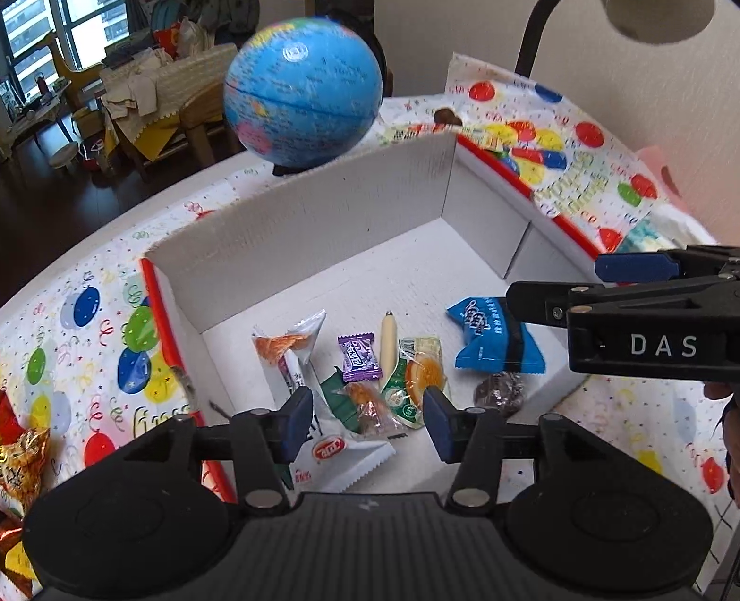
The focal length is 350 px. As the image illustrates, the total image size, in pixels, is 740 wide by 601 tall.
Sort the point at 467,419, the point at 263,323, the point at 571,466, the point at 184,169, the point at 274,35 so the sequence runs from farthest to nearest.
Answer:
the point at 184,169
the point at 263,323
the point at 274,35
the point at 467,419
the point at 571,466

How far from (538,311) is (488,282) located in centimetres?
19.2

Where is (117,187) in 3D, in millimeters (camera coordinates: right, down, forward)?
(-1470, -673, 1601)

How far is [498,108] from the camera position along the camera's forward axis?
1.516 ft

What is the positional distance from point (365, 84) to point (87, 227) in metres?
1.95

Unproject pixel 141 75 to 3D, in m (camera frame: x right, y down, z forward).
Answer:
(-1.117, -1.120, 1.202)

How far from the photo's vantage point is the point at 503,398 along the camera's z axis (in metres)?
0.23

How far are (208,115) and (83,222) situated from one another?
1540 mm

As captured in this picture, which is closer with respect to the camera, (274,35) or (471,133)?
(274,35)

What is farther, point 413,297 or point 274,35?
point 413,297

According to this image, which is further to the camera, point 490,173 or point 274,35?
point 490,173

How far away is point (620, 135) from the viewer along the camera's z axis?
0.49 meters

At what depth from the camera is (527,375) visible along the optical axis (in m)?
0.25

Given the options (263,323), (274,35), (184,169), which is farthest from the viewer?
(184,169)

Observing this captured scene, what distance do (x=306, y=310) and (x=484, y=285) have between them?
0.17m

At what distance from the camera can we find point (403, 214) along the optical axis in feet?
1.10

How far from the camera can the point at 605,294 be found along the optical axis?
98 millimetres

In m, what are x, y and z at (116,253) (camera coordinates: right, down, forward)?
(-0.304, -0.058, 0.343)

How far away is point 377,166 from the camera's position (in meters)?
0.28

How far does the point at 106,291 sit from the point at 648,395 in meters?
0.58

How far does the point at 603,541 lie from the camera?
0.04 m

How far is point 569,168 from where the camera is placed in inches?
16.19

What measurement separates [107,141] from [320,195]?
183.0 centimetres
